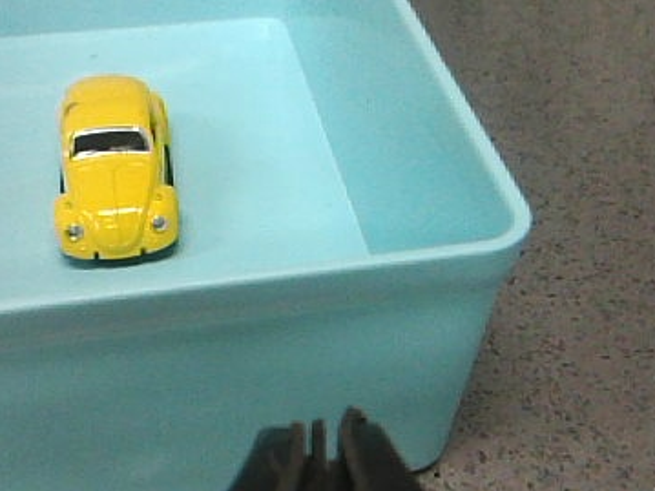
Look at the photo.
How much deeper does the yellow beetle located at (114, 165) sit in the image than the point at (497, 196) in m? Round it.
Answer: Something like 0.12 metres.
Can you tell how far the open blue box located at (101, 375) is from the camera in m? Round it.
Answer: It's about 0.21 metres away.
Which of these is closer to the viewer: the point at (126, 128) or the point at (491, 103)?
Answer: It's the point at (126, 128).
